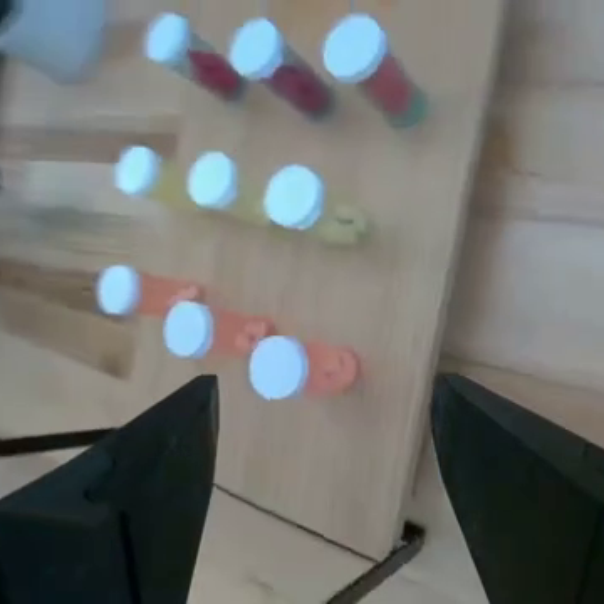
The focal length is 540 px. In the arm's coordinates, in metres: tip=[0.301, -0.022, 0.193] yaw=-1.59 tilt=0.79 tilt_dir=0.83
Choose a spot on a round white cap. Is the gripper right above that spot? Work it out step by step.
Round white cap: at (294, 195)
Where the gripper would land: (542, 386)
Offset right in the image ≈ -0.070 m
Offset up in the image ≈ 0.081 m
Image right, in the arm's axes = (cos(yaw), sin(yaw)) = (cos(-1.59), sin(-1.59)) = (-0.019, -1.000)
Image up, in the arm's axes = (-sin(yaw), cos(yaw)) = (1.000, -0.019)
Move = offset right × image right + offset up × image up = -0.070 × (-0.019, -1.000) + 0.081 × (1.000, -0.019) = (0.082, 0.068) m
Goal = tip + move = (0.301, -0.022) + (0.082, 0.068) = (0.383, 0.046) m
Length of the move = √(0.082² + 0.068²) = 0.107 m
Lined up (within 0.02 m)? 0.107 ≥ 0.02, so no
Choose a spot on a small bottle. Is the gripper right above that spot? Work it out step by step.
Small bottle: at (264, 59)
Where the gripper would land: (542, 386)
Offset right in the image ≈ -0.086 m
Offset up in the image ≈ 0.149 m
Image right, in the arm's axes = (cos(yaw), sin(yaw)) = (cos(-1.59), sin(-1.59)) = (-0.019, -1.000)
Image up, in the arm's axes = (-sin(yaw), cos(yaw)) = (1.000, -0.019)
Move = offset right × image right + offset up × image up = -0.086 × (-0.019, -1.000) + 0.149 × (1.000, -0.019) = (0.151, 0.083) m
Goal = tip + move = (0.301, -0.022) + (0.151, 0.083) = (0.452, 0.061) m
Length of the move = √(0.151² + 0.083²) = 0.172 m
Lined up (within 0.02 m)? 0.172 ≥ 0.02, so no
